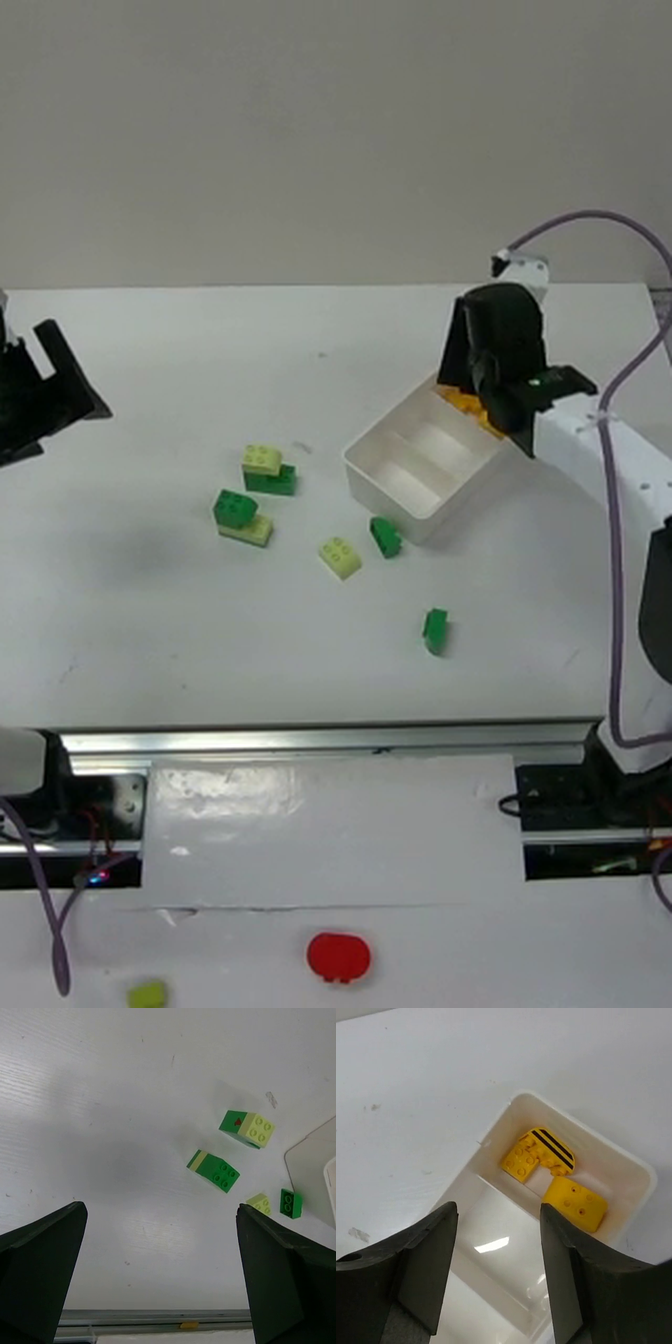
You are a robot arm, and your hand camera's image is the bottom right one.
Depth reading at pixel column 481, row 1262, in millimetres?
~314 mm
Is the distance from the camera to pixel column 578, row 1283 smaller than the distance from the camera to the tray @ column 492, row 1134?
Yes
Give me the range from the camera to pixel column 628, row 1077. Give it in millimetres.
~322 mm
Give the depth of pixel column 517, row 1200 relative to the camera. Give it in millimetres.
~318 mm
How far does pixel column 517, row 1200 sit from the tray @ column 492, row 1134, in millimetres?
~95 mm
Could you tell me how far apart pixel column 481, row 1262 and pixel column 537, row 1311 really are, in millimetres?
~80 mm
